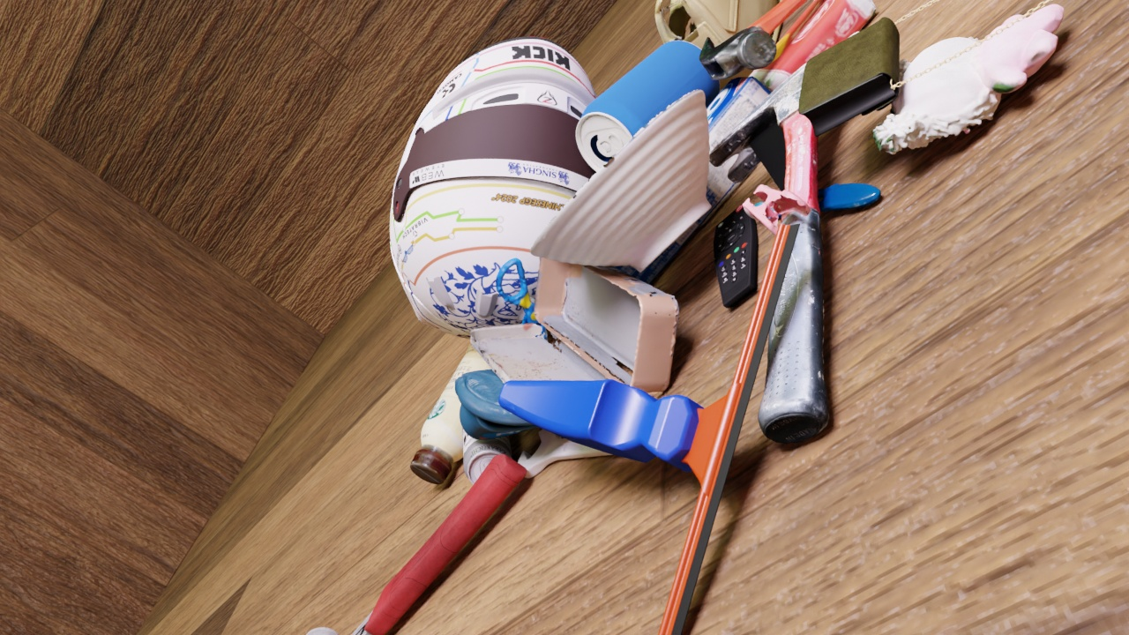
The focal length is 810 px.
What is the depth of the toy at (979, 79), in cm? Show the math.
Opposite edges: (878, 147), (1062, 7)
Physical span across the line of sight ~ 13.6 cm
Apparent span = sqrt((1062 - 878)**2 + (147 - 7)**2) = 231 px
Depth = focal length * physical span / apparent span = 810 * 13.6 / 231 = 47.7 cm
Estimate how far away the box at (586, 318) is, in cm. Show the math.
Opposite edges: (469, 335), (673, 352)
Physical span across the line of sight ~ 16.4 cm
Apparent span = sqrt((673 - 469)**2 + (352 - 335)**2) = 205 px
Depth = focal length * physical span / apparent span = 810 * 16.4 / 205 = 64.8 cm
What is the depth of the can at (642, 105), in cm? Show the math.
Opposite edges: (575, 142), (701, 64)
Physical span across the line of sight ~ 14.1 cm
Apparent span = sqrt((701 - 575)**2 + (142 - 64)**2) = 148 px
Depth = focal length * physical span / apparent span = 810 * 14.1 / 148 = 77.2 cm
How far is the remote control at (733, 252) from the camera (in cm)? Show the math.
Opposite edges: (736, 210), (736, 306)
Physical span across the line of sight ~ 7.3 cm
Apparent span = 306 - 210 = 96 px
Depth = focal length * physical span / apparent span = 810 * 7.3 / 96 = 61.6 cm
